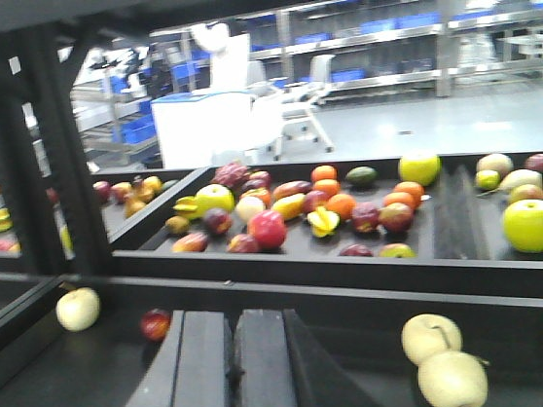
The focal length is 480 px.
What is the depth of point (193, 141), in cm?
333.1
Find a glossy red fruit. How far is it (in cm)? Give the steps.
Location: (157, 320)
Edges: (155, 309), (155, 341)
Span in pixels = 341 - 309 = 32 px
Real span ≈ 5.8 cm
Depth = focal length × real span / span in pixels = 480 × 5.8 / 32 = 87.0 cm
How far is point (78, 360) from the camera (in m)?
0.891
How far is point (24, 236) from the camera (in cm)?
108.1
